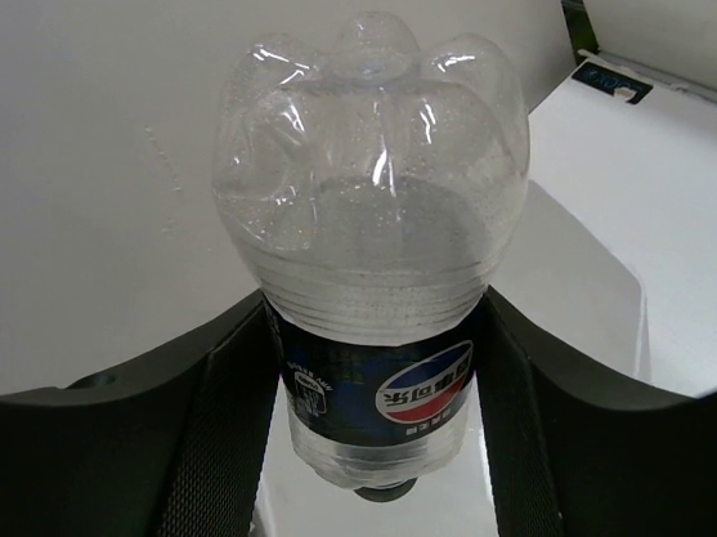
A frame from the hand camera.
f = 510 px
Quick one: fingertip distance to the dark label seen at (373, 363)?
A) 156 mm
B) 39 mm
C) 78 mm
B
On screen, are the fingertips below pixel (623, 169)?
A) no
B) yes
B
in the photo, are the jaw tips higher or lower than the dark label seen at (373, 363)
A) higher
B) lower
A
